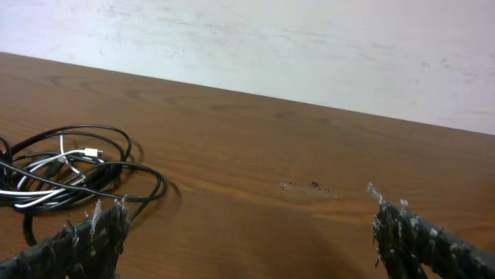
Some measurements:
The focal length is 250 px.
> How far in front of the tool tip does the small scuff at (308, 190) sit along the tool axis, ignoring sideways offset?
21.9 cm.
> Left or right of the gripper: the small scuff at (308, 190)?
Right.
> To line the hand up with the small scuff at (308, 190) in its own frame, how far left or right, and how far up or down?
Right 8.8 cm, down 14.1 cm.
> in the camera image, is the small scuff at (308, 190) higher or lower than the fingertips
Higher.
